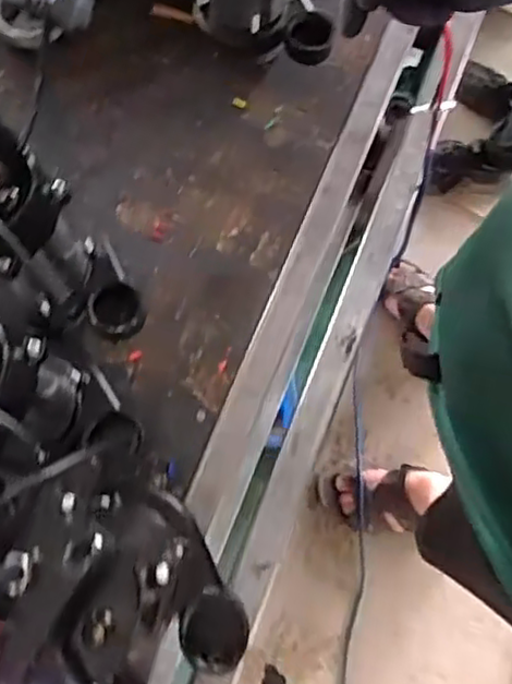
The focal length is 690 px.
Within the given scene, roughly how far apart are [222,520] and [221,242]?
68.6 centimetres

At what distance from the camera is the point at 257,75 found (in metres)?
0.78

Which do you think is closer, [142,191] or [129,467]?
[129,467]

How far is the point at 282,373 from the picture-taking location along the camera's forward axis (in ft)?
4.38

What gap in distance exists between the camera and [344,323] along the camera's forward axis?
74.1 cm

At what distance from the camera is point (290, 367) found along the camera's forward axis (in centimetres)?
133.8

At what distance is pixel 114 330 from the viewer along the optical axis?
64.7cm

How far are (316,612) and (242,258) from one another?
0.87 m

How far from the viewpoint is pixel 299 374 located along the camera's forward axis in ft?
4.42

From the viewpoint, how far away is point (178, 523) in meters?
0.64

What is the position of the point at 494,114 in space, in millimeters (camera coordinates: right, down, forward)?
(543, -524, 1565)

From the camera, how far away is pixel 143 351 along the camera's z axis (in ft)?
2.38

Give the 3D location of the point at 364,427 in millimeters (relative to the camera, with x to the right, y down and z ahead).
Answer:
(215, 156, 1529)

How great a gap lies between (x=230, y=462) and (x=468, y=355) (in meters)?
0.89

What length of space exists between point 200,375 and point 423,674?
928 mm

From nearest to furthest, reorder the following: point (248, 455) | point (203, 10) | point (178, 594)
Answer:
point (178, 594) < point (203, 10) < point (248, 455)

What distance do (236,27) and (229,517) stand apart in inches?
34.04

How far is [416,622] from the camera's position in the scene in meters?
1.42

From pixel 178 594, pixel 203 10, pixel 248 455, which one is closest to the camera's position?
pixel 178 594

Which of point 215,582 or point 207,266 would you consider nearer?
point 215,582

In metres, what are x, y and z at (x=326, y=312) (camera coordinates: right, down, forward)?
(0.129, -0.066, 1.355)

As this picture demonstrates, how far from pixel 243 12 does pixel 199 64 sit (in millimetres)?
79
